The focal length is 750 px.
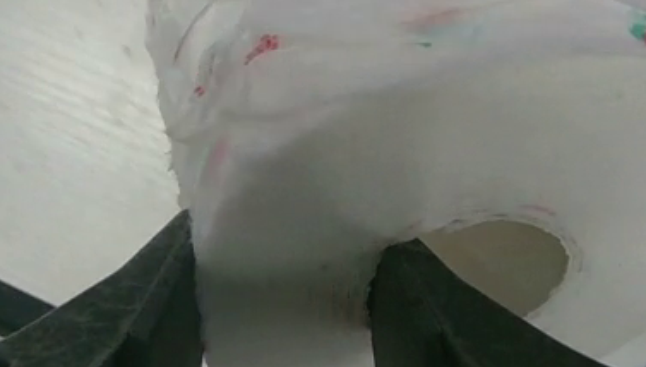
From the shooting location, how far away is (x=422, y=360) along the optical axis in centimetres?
8.5

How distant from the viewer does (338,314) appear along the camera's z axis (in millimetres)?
130

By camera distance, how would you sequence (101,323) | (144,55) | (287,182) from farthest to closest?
(144,55) > (287,182) > (101,323)

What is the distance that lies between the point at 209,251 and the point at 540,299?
6.7 centimetres

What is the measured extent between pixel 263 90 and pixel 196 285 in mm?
34

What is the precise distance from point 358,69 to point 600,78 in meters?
0.036

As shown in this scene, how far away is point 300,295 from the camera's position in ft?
0.410

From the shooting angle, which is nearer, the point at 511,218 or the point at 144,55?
the point at 511,218

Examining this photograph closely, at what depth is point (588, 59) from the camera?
10.6 centimetres

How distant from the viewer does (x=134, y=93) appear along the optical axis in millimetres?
279

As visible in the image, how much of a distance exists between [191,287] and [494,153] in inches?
1.99

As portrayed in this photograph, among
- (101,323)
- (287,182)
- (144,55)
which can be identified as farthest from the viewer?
(144,55)

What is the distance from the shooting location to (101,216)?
0.292 meters

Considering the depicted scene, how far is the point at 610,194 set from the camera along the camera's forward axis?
0.416 feet

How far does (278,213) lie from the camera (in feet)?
0.371

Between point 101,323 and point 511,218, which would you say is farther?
point 511,218

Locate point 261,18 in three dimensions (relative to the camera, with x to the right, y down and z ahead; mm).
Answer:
(-10, -27, 119)

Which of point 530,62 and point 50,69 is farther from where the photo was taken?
point 50,69

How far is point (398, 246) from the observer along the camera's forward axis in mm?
122

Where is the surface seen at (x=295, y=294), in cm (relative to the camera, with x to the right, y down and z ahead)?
(-0.5, 1.8, 12.4)

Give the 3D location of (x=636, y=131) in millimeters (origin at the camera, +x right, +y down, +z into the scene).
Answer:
(49, -8, 118)

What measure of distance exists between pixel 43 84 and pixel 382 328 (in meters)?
0.205

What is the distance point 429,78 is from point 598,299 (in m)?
0.073
